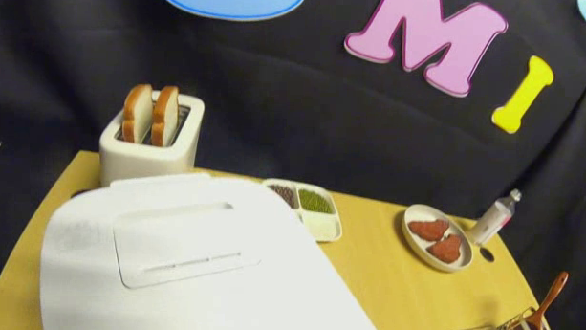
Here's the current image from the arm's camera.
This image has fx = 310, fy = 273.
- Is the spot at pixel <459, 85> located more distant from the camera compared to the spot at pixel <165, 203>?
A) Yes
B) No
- A
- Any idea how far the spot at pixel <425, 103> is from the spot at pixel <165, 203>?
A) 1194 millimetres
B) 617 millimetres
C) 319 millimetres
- B
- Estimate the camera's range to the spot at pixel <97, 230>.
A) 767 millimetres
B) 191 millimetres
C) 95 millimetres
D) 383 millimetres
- B
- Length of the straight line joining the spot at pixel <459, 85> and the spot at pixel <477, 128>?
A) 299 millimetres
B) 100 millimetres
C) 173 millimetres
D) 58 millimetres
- C
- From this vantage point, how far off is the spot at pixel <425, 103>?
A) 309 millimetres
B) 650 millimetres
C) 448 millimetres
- B
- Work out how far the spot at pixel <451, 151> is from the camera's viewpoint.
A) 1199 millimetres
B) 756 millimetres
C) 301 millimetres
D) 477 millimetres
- B
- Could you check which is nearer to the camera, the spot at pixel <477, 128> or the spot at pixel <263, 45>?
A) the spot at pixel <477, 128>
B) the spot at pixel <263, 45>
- B
